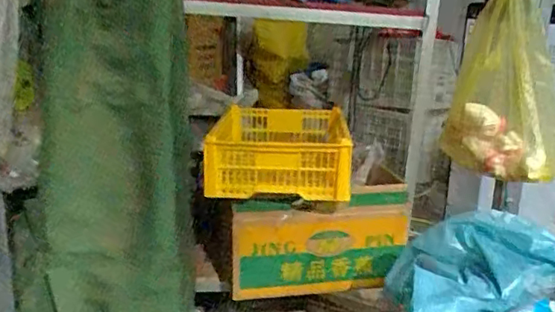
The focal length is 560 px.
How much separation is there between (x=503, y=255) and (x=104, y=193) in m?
0.83

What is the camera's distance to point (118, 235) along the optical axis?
49.03 inches

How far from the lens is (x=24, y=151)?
1.21 meters

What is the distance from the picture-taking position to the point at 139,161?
1.23 m

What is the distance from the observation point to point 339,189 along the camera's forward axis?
1203mm

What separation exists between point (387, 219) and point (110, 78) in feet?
2.30

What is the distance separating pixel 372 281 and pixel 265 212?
1.023ft

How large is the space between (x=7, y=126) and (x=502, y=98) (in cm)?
109.3

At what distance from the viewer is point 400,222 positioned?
4.291 feet

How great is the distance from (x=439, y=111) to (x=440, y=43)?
0.34 metres

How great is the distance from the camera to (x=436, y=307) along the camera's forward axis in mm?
780

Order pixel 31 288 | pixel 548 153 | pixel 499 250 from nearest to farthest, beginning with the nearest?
pixel 499 250 < pixel 548 153 < pixel 31 288

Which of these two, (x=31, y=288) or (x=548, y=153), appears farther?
(x=31, y=288)

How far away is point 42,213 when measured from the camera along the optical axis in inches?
48.40

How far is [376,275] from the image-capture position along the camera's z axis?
1332 millimetres

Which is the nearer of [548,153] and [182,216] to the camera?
[548,153]

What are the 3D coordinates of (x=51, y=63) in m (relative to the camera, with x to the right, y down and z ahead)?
(-0.480, -0.197, 1.180)

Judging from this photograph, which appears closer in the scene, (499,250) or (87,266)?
(499,250)

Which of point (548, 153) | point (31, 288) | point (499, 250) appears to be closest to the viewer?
point (499, 250)

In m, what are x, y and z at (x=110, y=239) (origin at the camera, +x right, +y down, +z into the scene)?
(-0.375, 0.188, 1.244)

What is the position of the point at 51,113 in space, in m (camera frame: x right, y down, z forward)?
(-0.495, -0.092, 1.214)

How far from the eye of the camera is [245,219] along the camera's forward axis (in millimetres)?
1296

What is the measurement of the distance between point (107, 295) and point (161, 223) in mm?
198
